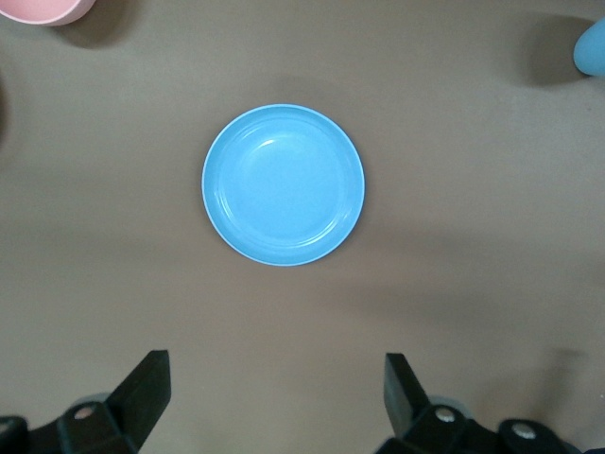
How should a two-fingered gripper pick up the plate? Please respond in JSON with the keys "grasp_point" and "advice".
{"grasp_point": "rim", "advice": "Grasp one edge of the rim with a finger on either side, lift slowly, and keep the plate as level as possible."}

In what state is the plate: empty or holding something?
It is empty.

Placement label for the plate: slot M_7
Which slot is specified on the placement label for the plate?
The placement label specifies slot M_7.

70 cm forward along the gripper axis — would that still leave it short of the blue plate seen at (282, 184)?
Nope.

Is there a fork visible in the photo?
No, there is no fork visible in the photo.

